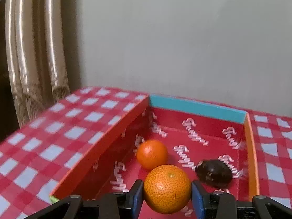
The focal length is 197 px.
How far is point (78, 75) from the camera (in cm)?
58.9
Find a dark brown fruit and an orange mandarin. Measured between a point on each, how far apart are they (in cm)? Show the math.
Dark brown fruit: at (214, 173), depth ≈ 21.2 cm
Orange mandarin: at (167, 188), depth ≈ 12.6 cm
Difference in the image plane ≈ 5.2 cm
Depth difference = 21.2 - 12.6 = 8.6 cm
Straight-line distance = √(difference in the image plane² + depth difference²) = √(5.2² + 8.6²) = 10.0 cm
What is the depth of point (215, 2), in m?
0.383
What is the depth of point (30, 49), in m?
0.422
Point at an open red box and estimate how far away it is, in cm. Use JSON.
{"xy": [105, 145], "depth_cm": 22.1}
